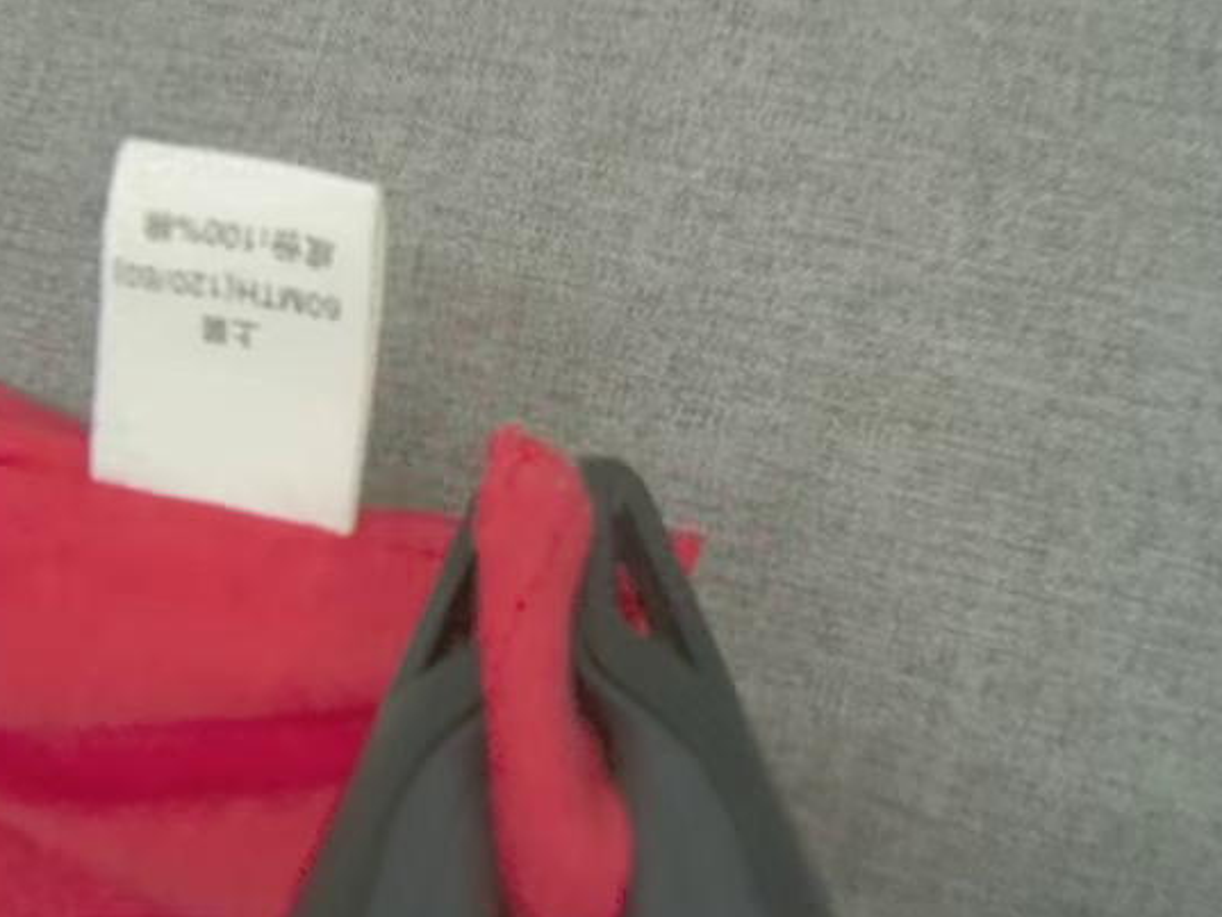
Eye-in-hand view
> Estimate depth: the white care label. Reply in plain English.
About 3.9 inches from the camera.
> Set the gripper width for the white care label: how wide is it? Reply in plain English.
Roughly 1.0 inches.
